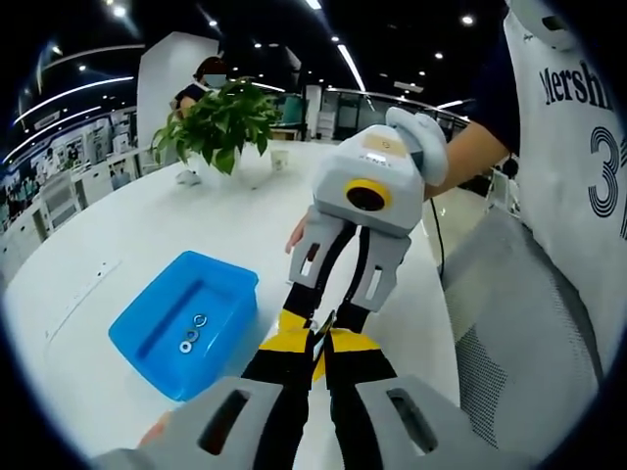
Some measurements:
> Straight-line distance, the point at <186, 208> to the point at <331, 340>? Measure in cm. Return JSON.
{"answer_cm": 53.1}
> Which is farther away in this picture, the point at <462, 295> or the point at <331, 340>? Return JSON.
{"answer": "point at <462, 295>"}
> Is it more than 36 centimeters from the camera to the point at <212, 379>? Return JSON.
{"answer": false}
